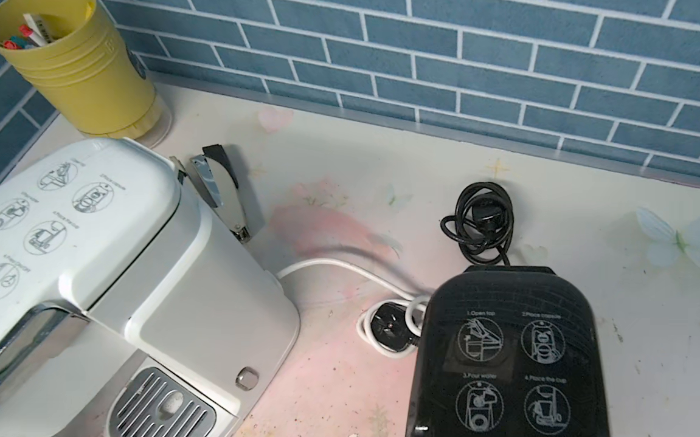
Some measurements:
depth reading for the point at 457,323 (centimeters) = 20.7
the point at 83,63 depth estimate (centimeters) = 57.9
distance camera to the point at 648,395 (centimeters) = 36.2
lens-to-point at 345,383 distance (centimeters) = 44.0
farther target (the point at 365,428, the point at 315,262) = point at 315,262
the point at 536,221 range from camera (centimeters) = 50.7
